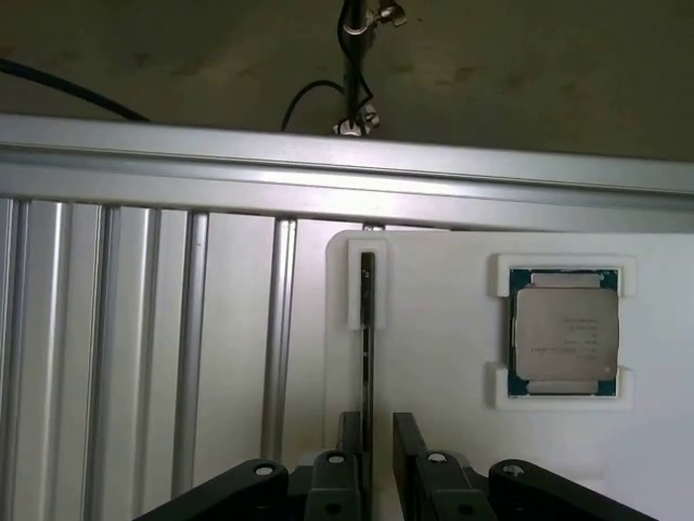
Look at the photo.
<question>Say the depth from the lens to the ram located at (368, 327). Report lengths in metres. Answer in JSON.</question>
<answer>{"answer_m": 0.168}</answer>
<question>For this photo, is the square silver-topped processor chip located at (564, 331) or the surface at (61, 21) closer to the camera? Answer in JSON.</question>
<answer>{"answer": "square silver-topped processor chip located at (564, 331)"}</answer>
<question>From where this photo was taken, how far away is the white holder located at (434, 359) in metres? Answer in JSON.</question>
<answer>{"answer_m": 0.185}</answer>
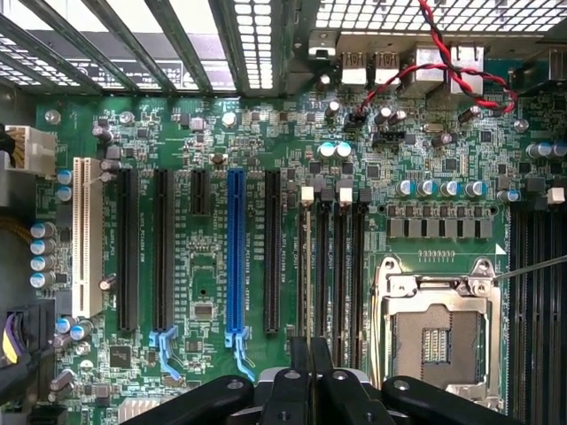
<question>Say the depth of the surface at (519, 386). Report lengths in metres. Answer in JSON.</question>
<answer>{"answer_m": 0.204}</answer>
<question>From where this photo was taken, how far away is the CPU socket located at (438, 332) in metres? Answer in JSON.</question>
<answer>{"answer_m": 0.202}</answer>
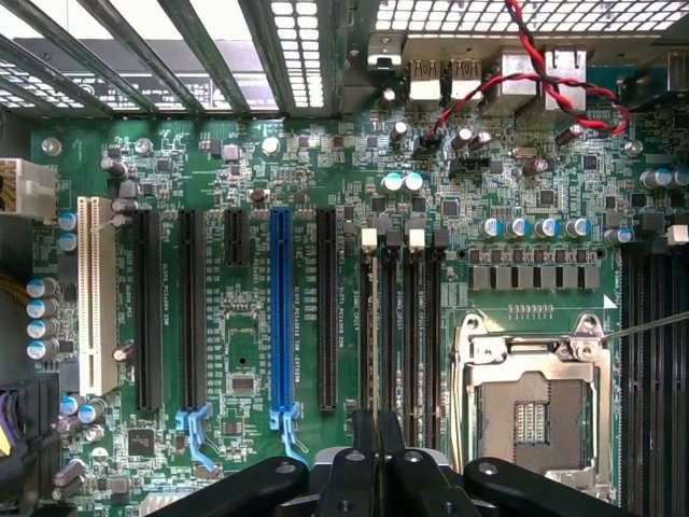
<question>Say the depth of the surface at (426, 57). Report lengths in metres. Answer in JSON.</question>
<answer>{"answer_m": 0.177}</answer>
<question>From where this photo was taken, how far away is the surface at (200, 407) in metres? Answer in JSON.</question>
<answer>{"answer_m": 0.192}</answer>
